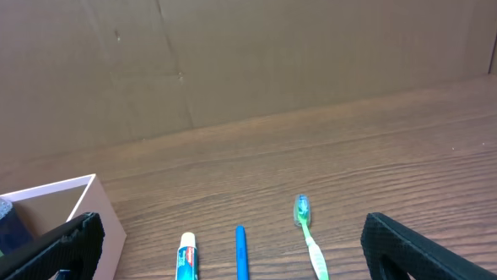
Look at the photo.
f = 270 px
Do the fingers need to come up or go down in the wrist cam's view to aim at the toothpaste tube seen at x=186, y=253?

In the picture, down.

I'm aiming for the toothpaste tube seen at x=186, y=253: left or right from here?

The answer is left.

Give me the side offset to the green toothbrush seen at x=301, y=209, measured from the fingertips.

About 85 mm to the right, I think.

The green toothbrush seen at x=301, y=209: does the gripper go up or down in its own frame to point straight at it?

Go down.

